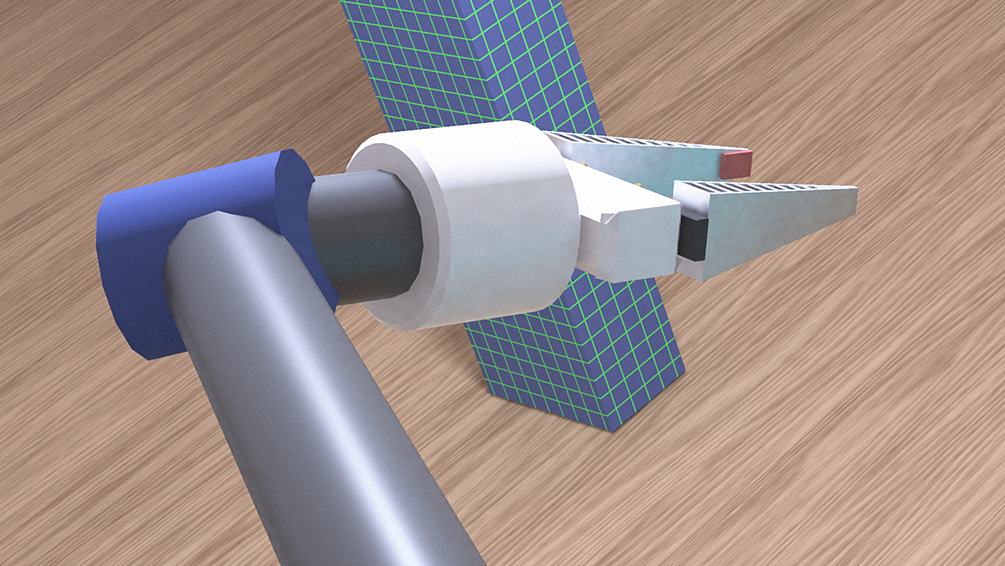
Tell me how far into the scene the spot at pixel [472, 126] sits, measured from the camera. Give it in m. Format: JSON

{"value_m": 0.96}

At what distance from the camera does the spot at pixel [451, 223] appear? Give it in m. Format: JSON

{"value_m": 0.92}

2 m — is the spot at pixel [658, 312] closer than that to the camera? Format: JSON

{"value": false}

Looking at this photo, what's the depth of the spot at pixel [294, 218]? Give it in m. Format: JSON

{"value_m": 0.89}

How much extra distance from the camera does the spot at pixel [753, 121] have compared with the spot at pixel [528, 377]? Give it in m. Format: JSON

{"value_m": 0.41}

